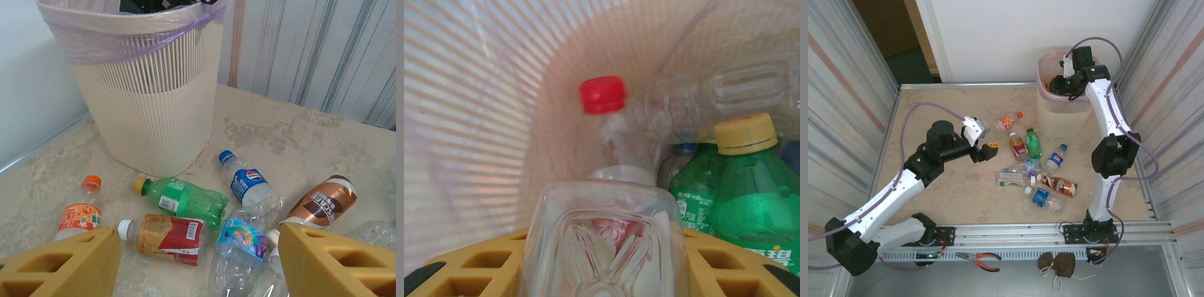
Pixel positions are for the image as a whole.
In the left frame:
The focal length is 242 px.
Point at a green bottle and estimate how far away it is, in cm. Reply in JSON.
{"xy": [186, 199], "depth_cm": 37.5}
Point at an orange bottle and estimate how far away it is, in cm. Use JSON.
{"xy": [77, 218], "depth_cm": 35.1}
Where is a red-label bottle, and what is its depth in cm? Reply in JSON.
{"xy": [170, 237], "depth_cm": 33.0}
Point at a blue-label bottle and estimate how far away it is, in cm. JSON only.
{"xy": [250, 186], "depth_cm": 39.4}
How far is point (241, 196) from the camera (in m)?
0.406
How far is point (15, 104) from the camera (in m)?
0.557
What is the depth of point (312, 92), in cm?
69.3
